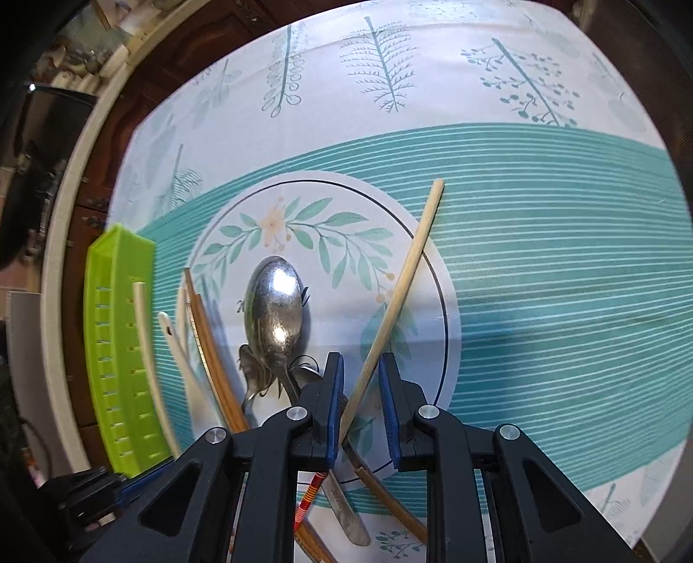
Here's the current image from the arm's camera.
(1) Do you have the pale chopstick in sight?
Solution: yes
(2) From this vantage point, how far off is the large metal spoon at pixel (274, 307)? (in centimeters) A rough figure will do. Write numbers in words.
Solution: fourteen centimetres
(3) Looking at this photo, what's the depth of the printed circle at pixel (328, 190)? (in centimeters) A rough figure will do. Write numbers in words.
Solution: fourteen centimetres
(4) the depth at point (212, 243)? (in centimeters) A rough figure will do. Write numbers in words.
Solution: seventeen centimetres
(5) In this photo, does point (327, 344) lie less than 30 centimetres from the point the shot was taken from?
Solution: yes
